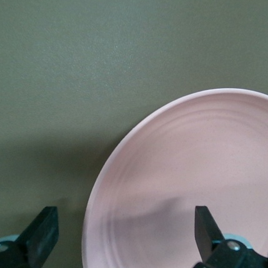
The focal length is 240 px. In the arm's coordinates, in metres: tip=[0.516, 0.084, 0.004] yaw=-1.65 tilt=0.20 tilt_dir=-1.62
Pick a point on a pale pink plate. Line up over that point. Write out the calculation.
Pale pink plate: at (220, 180)
Where the gripper would land: (124, 205)
Gap right in the picture ≈ 0.077 m
Gap up in the picture ≈ 0.012 m
Picture right, in the arm's axes = (cos(yaw), sin(yaw)) = (cos(-1.65), sin(-1.65)) = (-0.079, -0.997)
Picture up, in the arm's axes = (-sin(yaw), cos(yaw)) = (0.997, -0.079)
Move = gap right * picture right + gap up * picture up = 0.077 * (-0.079, -0.997) + 0.012 * (0.997, -0.079) = (0.006, -0.078) m
Target = tip + move = (0.516, 0.084) + (0.006, -0.078) = (0.522, 0.006) m
Length of the move = sqrt(0.006^2 + (-0.078)^2) = 0.078 m
Lined up to begin with (within 0.02 m)? 0.078 >= 0.02, so no
